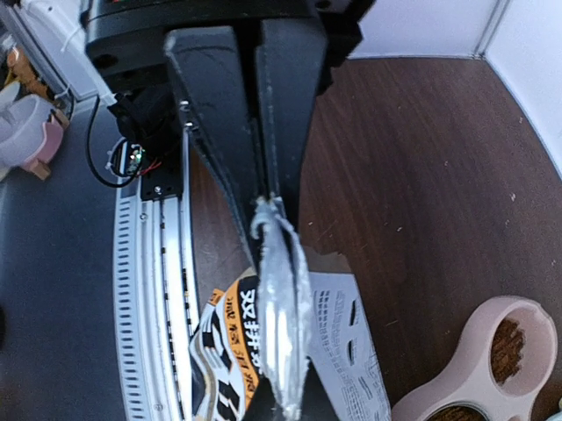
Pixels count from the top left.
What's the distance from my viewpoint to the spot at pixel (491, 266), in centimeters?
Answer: 36.7 cm.
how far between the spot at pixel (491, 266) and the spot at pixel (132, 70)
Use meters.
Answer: 0.476 m.
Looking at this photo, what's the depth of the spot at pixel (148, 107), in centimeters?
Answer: 34.4 cm.
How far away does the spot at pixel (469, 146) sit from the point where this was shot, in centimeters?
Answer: 45.3 cm.
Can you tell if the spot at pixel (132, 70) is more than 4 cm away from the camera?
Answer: Yes.
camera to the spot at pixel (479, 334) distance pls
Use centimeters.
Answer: 29.9 cm.
